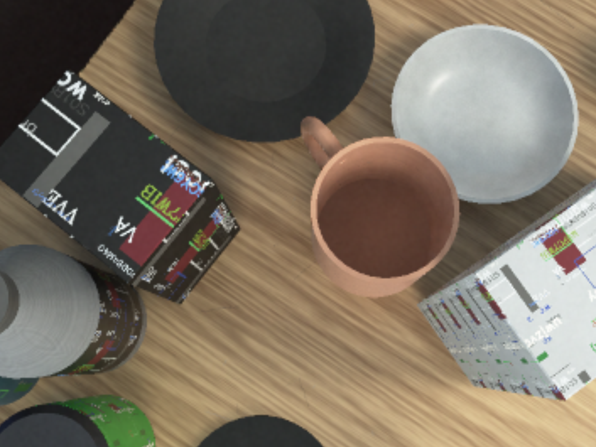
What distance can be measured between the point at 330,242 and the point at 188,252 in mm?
119

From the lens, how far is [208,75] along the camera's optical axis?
0.566 meters

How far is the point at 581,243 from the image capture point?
349mm

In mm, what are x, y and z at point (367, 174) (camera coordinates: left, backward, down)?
(-45, -541, -32)

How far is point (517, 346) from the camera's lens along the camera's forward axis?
14.02 inches

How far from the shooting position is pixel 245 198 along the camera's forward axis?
55.8cm

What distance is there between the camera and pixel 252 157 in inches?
22.13

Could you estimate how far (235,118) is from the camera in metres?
0.553

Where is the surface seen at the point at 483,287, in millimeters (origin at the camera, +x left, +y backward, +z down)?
(-77, -347, 26)

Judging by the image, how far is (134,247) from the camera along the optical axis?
394 millimetres

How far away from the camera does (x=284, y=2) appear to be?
57.6 cm

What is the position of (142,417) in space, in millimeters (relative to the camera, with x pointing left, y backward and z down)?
(95, -522, 118)

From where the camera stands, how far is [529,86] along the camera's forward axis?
55.8 centimetres
